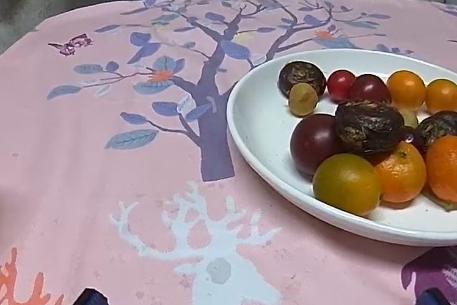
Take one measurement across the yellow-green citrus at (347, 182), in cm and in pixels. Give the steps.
Physical span: about 3.8 cm
Endpoints: (317, 170), (380, 196)
Apparent span = sqrt((380 - 317)^2 + (196 - 170)^2) = 68 px
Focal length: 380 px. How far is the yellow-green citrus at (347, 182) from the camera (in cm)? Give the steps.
Depth = focal length * physical span / apparent span = 380 * 3.8 / 68 = 21.2 cm
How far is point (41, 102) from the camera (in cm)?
34.0
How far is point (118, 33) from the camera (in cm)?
47.3
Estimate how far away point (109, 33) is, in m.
0.477
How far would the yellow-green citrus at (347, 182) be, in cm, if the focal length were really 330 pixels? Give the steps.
Depth = focal length * physical span / apparent span = 330 * 3.8 / 68 = 18.4 cm
